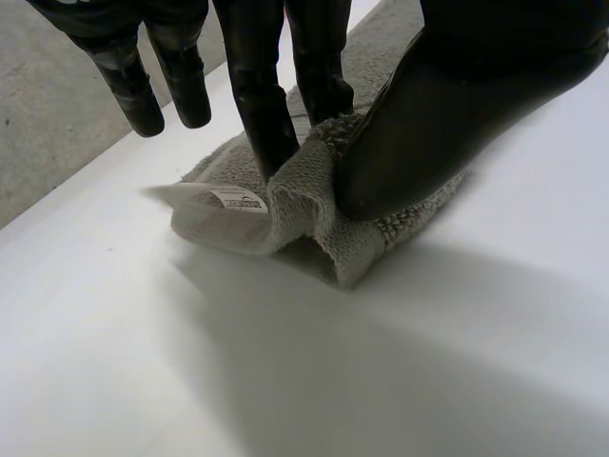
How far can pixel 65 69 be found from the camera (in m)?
0.53

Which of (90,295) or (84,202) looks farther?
(84,202)

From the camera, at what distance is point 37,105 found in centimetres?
51.3

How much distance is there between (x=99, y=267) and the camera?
0.779 feet

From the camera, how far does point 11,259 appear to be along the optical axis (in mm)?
331

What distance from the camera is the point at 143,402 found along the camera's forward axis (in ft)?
0.46

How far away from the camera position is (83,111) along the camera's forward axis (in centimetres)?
54.9

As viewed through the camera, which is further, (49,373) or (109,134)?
(109,134)

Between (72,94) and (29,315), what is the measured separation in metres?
0.43

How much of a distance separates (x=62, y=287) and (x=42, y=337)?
4.4 centimetres

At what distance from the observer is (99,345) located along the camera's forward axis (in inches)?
6.95

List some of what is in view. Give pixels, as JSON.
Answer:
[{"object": "white label", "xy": [239, 200]}]

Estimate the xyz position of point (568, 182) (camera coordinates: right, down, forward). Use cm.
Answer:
(10.8, -2.0, 15.2)

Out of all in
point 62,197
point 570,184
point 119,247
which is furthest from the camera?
point 62,197

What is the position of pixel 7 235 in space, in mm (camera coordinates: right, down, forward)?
(-371, 5, 461)

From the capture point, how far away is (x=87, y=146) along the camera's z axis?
0.56 m

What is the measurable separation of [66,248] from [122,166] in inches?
6.38

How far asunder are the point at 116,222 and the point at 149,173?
0.08 meters
